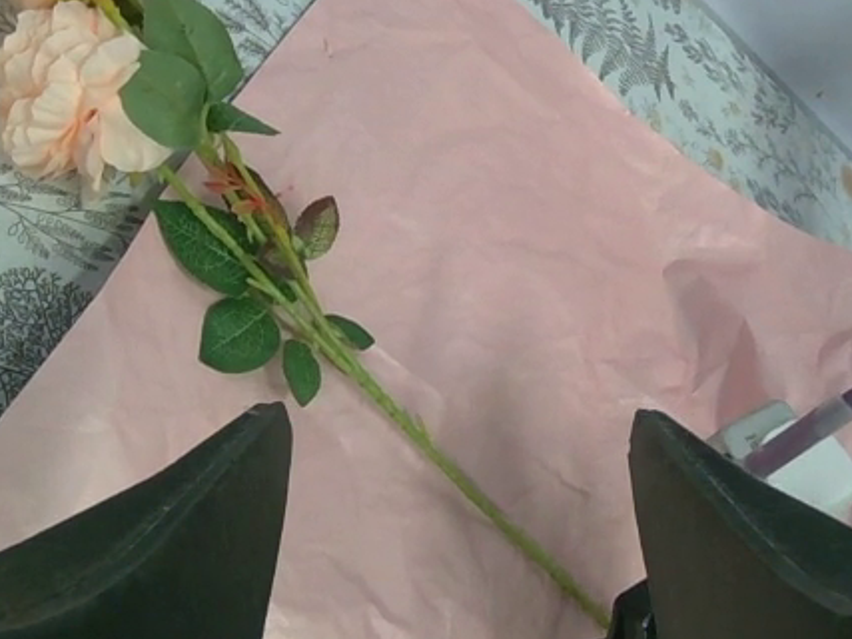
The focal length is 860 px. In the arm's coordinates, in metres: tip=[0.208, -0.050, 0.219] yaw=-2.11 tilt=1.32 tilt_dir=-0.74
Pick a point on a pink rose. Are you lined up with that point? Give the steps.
Pink rose: at (64, 64)
Spot straight below the gripper: (98, 541)
Offset right in the picture ≈ -0.050 m
Offset up in the picture ≈ 0.150 m
Picture right, in the arm's axes = (cos(yaw), sin(yaw)) = (cos(-2.11), sin(-2.11)) = (-0.513, -0.858)
Picture up, in the arm's axes = (-sin(yaw), cos(yaw)) = (0.858, -0.513)
Move = offset right × picture right + offset up × picture up = -0.050 × (-0.513, -0.858) + 0.150 × (0.858, -0.513) = (0.154, -0.034) m
Goal = tip + move = (0.208, -0.050) + (0.154, -0.034) = (0.362, -0.084) m
Length of the move = √(0.154² + (-0.034)²) = 0.158 m
Lined up (within 0.02 m)? 0.158 ≥ 0.02, so no
